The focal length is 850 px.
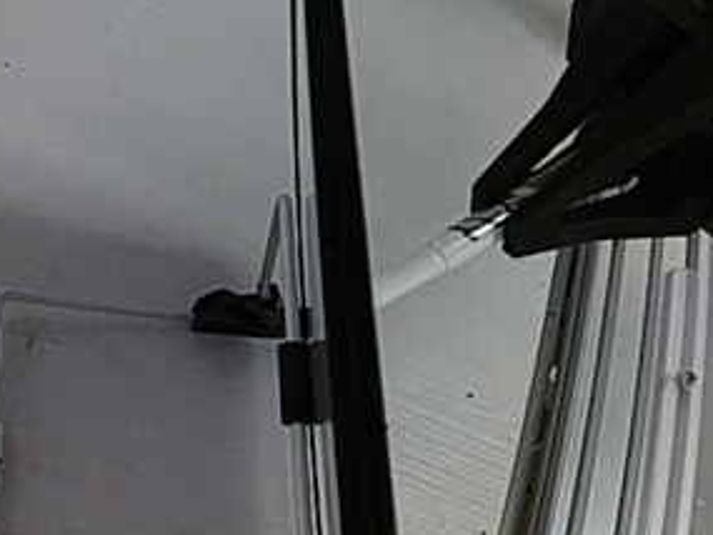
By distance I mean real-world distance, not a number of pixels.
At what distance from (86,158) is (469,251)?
0.28 meters

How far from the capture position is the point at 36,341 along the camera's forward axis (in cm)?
38.4

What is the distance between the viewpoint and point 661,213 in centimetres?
24.9

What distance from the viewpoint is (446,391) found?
451 millimetres

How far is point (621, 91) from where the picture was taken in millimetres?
234

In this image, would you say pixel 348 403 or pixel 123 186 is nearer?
pixel 348 403

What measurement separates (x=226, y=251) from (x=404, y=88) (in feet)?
0.59

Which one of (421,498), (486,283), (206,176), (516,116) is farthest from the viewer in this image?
(516,116)

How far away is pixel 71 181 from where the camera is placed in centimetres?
42.9

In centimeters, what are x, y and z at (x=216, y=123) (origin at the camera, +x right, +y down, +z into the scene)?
(-8.1, -8.2, 48.0)

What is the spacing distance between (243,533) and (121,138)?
0.720ft

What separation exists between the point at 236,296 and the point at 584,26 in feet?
0.74

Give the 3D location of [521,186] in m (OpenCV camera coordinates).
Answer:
(0.045, -0.022, 0.229)

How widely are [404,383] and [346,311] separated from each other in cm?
35.7

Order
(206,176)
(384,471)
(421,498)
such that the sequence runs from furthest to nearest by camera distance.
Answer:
1. (206,176)
2. (421,498)
3. (384,471)

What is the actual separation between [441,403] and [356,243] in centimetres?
36.0

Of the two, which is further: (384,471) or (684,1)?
(684,1)

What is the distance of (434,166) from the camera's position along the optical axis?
0.52 meters

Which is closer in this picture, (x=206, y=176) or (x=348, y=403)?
(x=348, y=403)

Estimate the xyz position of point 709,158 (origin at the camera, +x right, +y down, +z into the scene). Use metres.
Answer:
(0.106, -0.031, 0.240)

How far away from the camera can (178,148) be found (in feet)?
1.52

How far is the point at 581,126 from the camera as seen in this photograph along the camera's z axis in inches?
9.12

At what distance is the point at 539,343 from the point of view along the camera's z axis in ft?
1.60
